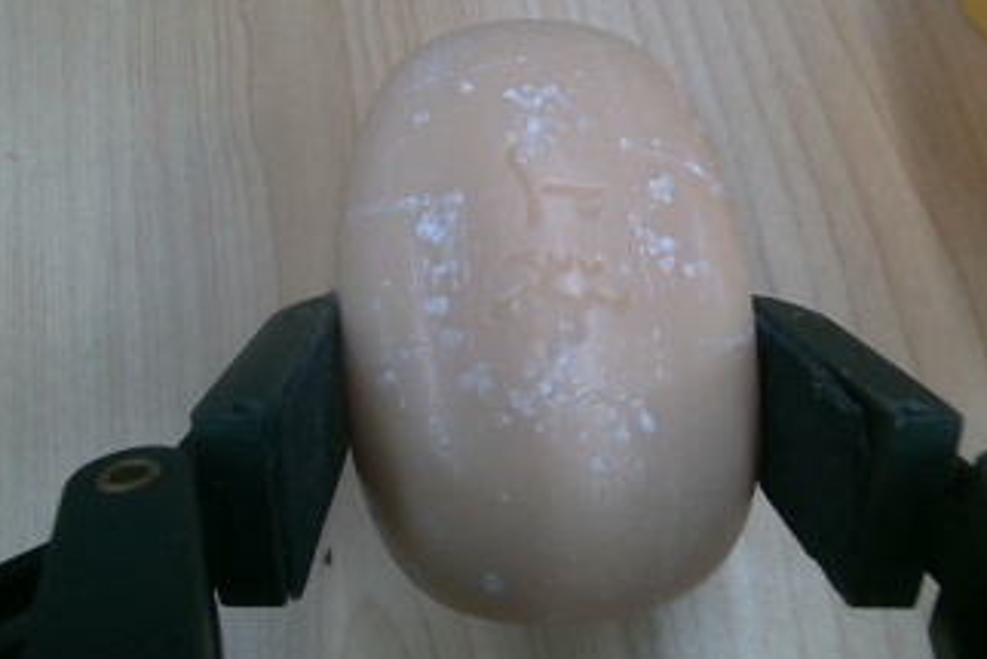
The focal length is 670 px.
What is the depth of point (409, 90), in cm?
8.9
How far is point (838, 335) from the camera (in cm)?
8.2
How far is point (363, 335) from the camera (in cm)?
8.1
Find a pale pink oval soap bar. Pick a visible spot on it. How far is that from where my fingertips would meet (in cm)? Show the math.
Where the fingertips would meet: pixel (542, 347), depth ≈ 11.2 cm
Pale pink oval soap bar: pixel (547, 301), depth ≈ 7.5 cm
Ahead = object depth - fingertip depth = 7.5 - 11.2 = -3.7 cm
Right of the fingertips ≈ -0.2 cm
Down from the fingertips ≈ -0.7 cm
Distance = √(ahead² + right² + down²) = √((-3.7)² + (-0.2)² + (-0.7)²) = 3.8 cm
